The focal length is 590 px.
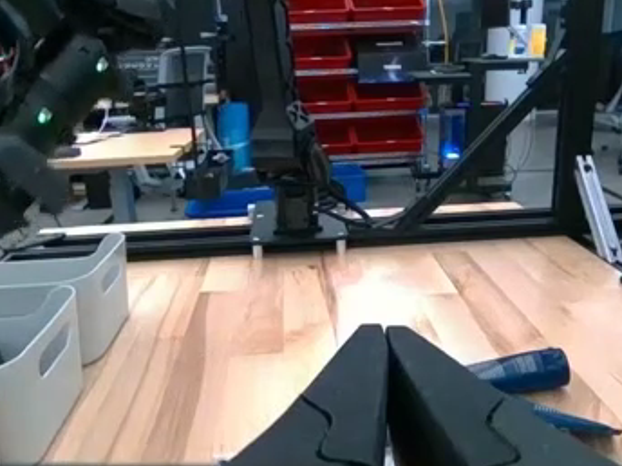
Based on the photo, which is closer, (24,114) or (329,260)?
(24,114)

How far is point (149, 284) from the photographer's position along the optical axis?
682 mm

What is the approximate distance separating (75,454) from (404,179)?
3704 millimetres

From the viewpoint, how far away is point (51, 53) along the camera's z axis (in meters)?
0.425

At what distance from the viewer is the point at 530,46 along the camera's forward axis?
3414mm

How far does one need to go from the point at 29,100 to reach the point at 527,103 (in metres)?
0.576

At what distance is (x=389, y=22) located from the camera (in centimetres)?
373.2

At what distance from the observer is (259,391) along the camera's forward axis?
0.452 metres

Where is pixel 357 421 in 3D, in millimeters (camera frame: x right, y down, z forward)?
(5, 22, 68)

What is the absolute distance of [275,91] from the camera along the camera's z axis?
2.258 ft

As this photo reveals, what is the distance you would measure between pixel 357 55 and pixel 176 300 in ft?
10.884

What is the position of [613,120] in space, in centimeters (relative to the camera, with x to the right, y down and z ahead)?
(198.5, -73.9, 377.1)

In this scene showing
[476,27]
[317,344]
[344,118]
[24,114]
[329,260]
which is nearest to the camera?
[24,114]

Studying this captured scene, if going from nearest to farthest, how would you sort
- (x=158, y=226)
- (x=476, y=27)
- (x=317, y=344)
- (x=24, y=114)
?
1. (x=24, y=114)
2. (x=317, y=344)
3. (x=158, y=226)
4. (x=476, y=27)

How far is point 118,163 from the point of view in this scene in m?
1.968

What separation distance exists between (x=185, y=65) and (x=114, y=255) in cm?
254.4

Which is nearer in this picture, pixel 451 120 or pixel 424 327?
pixel 424 327

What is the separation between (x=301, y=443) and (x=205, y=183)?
98.12 inches

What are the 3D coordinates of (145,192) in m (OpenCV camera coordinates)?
(-1.010, -0.245, 3.637)

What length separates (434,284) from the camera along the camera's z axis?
2.090 feet

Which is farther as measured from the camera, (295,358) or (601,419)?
(295,358)

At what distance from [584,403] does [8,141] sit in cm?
42.5

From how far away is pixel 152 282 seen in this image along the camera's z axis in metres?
0.687
